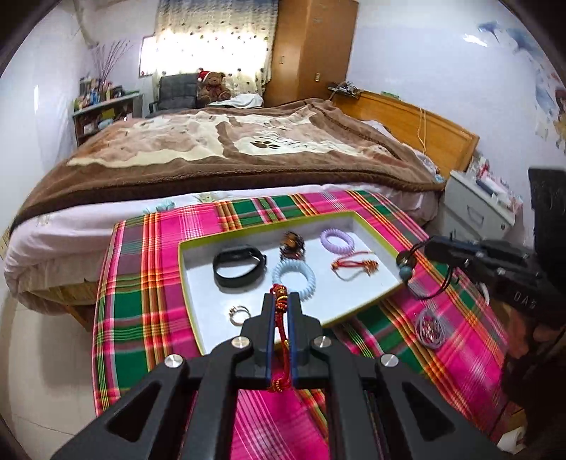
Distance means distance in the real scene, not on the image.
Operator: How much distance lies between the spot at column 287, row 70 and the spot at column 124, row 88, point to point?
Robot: Approx. 71.0 in
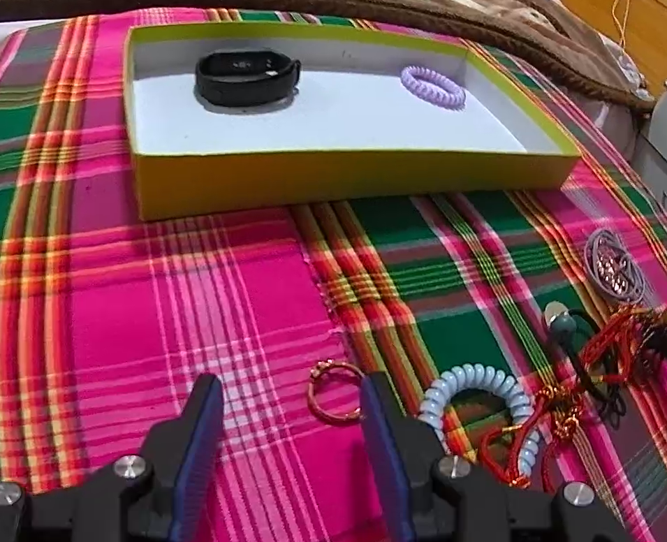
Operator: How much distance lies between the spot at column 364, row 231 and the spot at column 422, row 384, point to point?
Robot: Approx. 3.0 in
